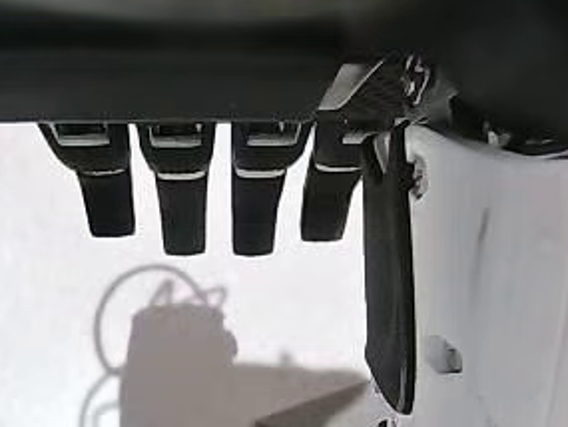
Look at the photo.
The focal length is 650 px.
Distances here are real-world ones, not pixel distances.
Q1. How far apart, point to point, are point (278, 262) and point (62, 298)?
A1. Approx. 19.4 cm

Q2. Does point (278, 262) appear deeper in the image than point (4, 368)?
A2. Yes

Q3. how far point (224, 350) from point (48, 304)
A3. Approx. 15.7 cm

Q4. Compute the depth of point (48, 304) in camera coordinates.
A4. Approx. 53.6 cm

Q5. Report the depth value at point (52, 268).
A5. Approx. 54.8 cm

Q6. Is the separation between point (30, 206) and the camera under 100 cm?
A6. Yes

